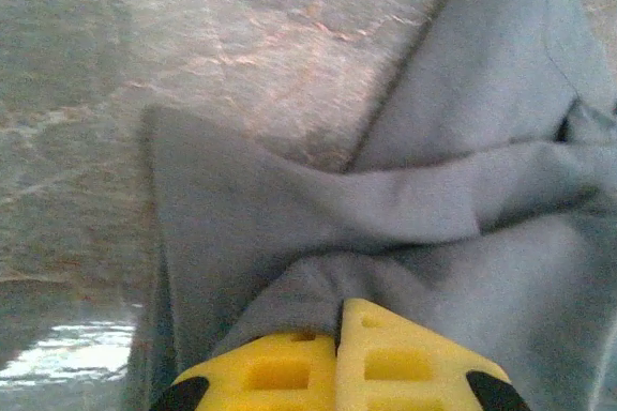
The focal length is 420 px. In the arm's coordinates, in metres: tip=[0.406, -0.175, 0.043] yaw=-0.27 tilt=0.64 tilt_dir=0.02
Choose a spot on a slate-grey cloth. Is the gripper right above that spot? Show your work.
Slate-grey cloth: at (502, 211)
Where the gripper would land: (278, 272)
Error right in the image ≈ 0.073 m
Error up in the image ≈ 0.007 m
Image right, in the arm's axes = (cos(yaw), sin(yaw)) = (cos(-0.27), sin(-0.27)) = (0.964, -0.267)
Image up, in the arm's axes = (-sin(yaw), cos(yaw)) = (0.267, 0.964)
Move = error right · image right + error up · image up = 0.073 · (0.964, -0.267) + 0.007 · (0.267, 0.964) = (0.072, -0.013) m
Target = tip + move = (0.406, -0.175) + (0.072, -0.013) = (0.478, -0.188) m
Distance to move = √(0.072² + (-0.013)²) = 0.073 m
Lined up (within 0.02 m)? 0.073 ≥ 0.02, so no
